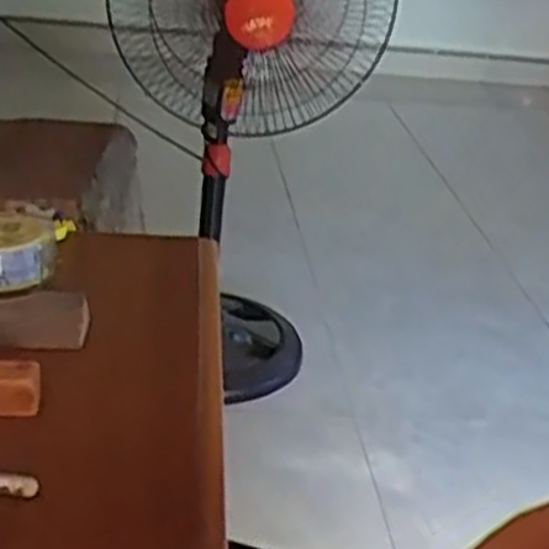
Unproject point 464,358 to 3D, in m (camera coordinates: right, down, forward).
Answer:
(0.373, 0.165, 1.860)

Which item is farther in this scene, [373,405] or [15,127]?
[373,405]

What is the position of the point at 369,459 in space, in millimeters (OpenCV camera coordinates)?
(149, 289, 1484)

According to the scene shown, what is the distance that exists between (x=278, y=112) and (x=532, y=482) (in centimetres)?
73.3

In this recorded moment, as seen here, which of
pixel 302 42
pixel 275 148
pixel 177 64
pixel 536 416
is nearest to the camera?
pixel 302 42

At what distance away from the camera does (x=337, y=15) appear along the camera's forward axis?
1316 mm

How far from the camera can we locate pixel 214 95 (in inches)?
57.14

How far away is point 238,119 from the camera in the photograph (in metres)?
1.472

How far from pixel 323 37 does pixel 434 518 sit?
2.362 feet

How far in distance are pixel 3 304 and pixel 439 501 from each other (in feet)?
3.666

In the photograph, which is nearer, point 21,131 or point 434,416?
point 21,131

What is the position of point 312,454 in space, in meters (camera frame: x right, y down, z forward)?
(0.061, 0.285, 1.501)

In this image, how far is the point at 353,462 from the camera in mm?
1508

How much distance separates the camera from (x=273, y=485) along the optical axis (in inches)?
57.10

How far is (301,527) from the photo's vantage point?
1.424 m

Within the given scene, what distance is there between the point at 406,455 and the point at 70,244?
1.107m

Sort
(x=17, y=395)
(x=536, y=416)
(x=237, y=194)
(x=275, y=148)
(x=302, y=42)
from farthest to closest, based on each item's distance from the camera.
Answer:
(x=275, y=148), (x=237, y=194), (x=536, y=416), (x=302, y=42), (x=17, y=395)

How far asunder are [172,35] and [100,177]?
0.311 metres

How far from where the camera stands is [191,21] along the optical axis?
4.806 ft

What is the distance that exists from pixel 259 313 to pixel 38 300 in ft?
4.200

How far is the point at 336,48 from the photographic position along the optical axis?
1.353 m

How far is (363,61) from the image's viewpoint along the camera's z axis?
1.386 meters

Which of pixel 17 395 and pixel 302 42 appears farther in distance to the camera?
pixel 302 42
